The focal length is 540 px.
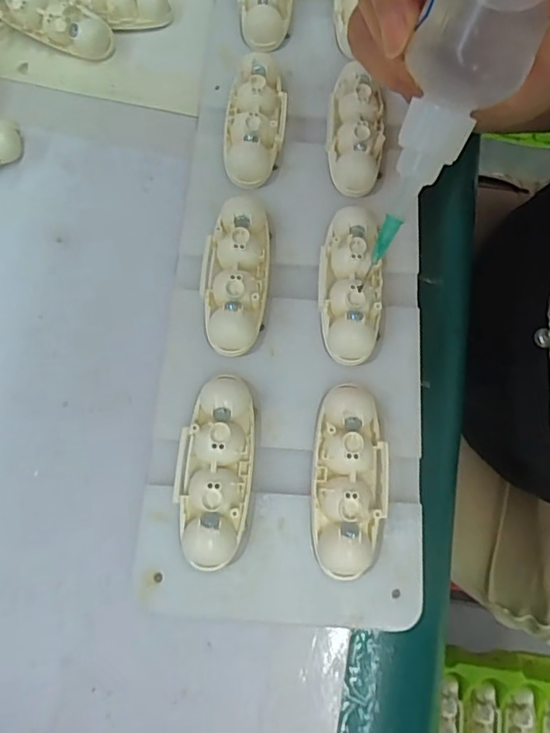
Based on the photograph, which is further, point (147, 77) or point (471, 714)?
point (471, 714)

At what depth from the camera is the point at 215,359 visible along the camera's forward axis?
210 mm

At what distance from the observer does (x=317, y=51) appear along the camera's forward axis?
24.0 cm

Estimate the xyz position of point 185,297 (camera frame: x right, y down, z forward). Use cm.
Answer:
(-3.5, -2.9, 21.4)

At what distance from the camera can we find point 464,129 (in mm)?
158

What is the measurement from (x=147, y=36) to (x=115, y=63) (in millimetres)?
23

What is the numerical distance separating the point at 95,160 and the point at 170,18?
8.8 cm

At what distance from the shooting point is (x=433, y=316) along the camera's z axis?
9.40 inches

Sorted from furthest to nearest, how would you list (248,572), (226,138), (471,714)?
1. (471,714)
2. (226,138)
3. (248,572)

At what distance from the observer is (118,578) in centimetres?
20.8

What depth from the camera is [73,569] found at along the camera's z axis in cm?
20.9

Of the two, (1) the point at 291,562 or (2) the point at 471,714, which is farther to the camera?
(2) the point at 471,714

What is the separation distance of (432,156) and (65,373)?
0.17 m

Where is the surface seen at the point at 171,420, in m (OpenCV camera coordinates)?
(-0.039, 0.019, 0.208)

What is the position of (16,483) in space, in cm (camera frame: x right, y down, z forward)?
(-9.8, 4.3, 21.7)

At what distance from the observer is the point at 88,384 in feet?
0.74

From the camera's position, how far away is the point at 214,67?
0.760ft

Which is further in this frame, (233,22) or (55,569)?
(233,22)

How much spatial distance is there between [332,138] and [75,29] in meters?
0.14

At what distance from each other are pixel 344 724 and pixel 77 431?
5.63 inches

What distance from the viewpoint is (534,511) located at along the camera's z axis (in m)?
0.35

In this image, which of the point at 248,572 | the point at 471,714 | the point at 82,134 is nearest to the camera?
the point at 248,572

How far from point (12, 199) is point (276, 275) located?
4.96 inches
